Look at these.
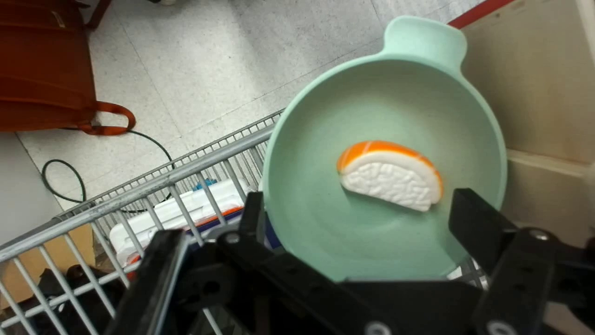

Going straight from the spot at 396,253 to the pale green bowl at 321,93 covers 100 mm.
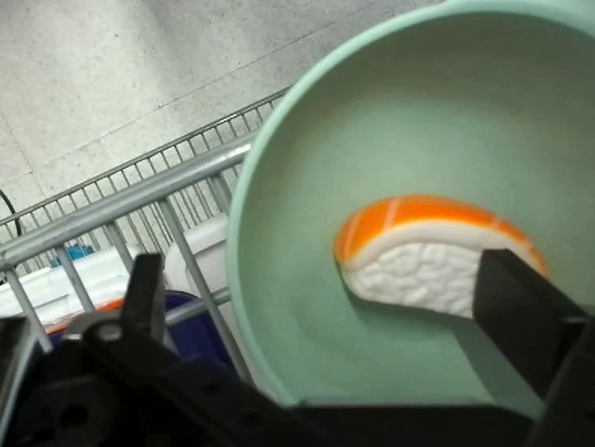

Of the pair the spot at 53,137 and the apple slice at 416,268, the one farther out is the spot at 53,137.
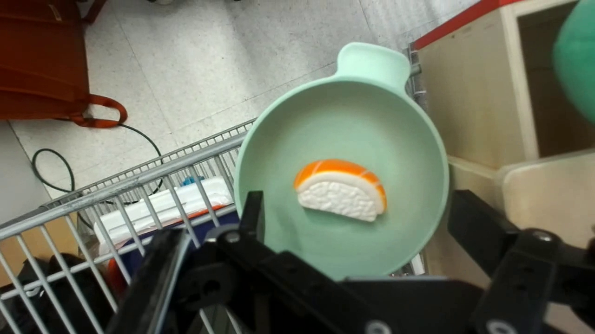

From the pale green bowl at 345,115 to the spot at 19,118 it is 845 mm.
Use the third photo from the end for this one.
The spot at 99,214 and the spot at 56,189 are 895 mm apart.
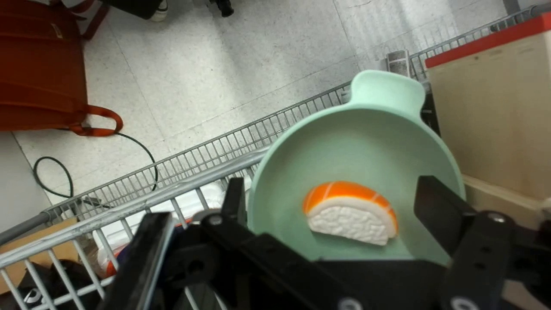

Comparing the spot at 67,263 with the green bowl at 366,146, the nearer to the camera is the green bowl at 366,146.
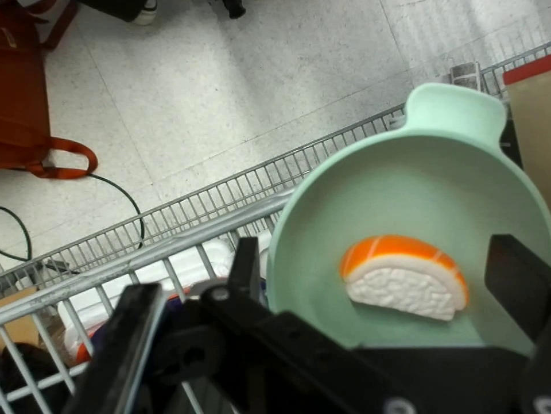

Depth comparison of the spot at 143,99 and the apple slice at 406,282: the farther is the spot at 143,99.
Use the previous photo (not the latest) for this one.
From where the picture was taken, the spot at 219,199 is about 626 mm away.
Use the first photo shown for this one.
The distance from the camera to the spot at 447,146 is 179 mm.
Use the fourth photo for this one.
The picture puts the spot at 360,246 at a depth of 201 mm.
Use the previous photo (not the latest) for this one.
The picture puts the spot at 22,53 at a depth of 693 mm.
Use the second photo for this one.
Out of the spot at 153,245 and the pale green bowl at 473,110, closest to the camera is the pale green bowl at 473,110.
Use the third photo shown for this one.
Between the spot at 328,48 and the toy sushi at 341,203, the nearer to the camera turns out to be the toy sushi at 341,203.
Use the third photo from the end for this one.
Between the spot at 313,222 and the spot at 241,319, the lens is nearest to the spot at 241,319.
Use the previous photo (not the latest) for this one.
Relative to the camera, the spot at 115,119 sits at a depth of 908 mm.
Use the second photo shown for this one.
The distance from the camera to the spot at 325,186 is 170 mm.
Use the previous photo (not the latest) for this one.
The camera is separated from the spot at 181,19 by 881 mm.
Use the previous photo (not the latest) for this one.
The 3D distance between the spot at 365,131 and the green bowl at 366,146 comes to 11 mm.
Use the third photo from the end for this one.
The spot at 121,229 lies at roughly 661 mm from the camera.
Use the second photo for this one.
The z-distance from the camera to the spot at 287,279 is 177 mm.
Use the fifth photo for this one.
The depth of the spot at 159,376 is 90 mm.
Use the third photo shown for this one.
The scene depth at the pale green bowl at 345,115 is 199 mm.
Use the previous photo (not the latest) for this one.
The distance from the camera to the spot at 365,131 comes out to 178 mm.
